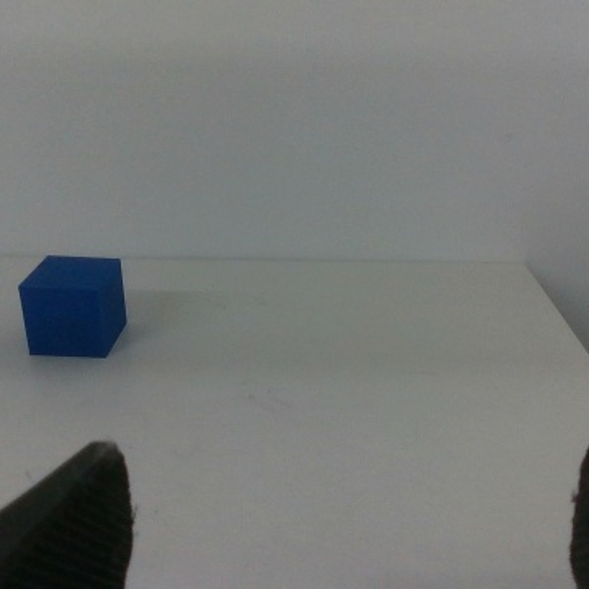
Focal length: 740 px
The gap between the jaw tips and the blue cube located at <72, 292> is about 0.392 m.
